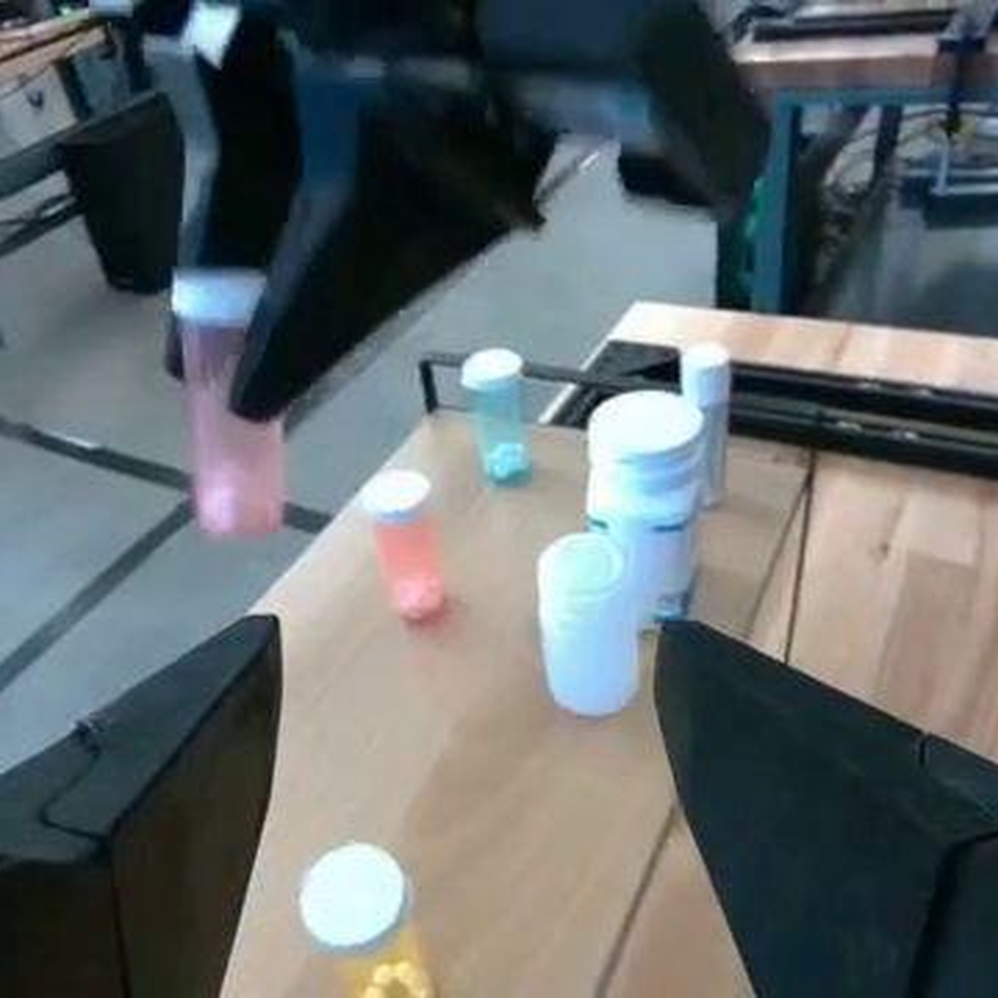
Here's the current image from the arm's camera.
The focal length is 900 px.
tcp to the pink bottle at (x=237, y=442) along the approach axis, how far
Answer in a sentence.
The fingertips would come level with the pink bottle at (x=237, y=442) after a forward move of 0.114 m.
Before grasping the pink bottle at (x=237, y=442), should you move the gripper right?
No.
